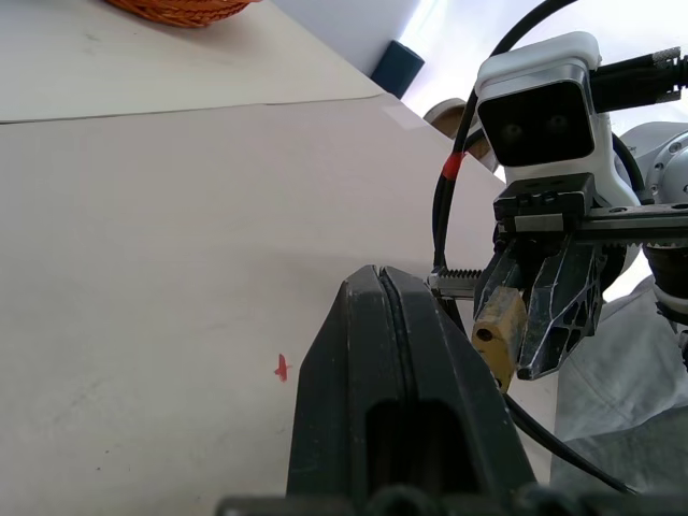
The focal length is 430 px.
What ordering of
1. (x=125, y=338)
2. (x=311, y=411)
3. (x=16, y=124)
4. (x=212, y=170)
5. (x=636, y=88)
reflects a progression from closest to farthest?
1. (x=311, y=411)
2. (x=636, y=88)
3. (x=125, y=338)
4. (x=16, y=124)
5. (x=212, y=170)

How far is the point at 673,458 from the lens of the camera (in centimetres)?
71.2

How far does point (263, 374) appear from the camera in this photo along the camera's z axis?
20.8cm

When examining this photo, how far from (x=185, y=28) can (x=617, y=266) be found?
0.481 m

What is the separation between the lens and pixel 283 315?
24.2cm

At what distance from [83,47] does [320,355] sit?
37.9 centimetres

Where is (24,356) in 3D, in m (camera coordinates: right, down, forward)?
(-0.122, 0.036, 0.159)

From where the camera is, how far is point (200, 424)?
0.576 ft

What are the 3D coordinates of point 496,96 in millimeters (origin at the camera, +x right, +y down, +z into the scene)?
(60, -65, 166)

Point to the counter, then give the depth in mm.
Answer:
[161, 270], 220 mm

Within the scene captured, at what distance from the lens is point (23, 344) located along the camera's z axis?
162 mm

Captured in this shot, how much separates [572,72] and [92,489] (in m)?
0.222

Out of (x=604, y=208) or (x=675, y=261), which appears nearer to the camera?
(x=604, y=208)

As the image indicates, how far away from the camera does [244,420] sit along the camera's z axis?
18.6 centimetres

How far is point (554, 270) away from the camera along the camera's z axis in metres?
0.144

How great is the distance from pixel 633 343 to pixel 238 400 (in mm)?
738

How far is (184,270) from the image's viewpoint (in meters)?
0.228

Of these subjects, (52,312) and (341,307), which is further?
(52,312)
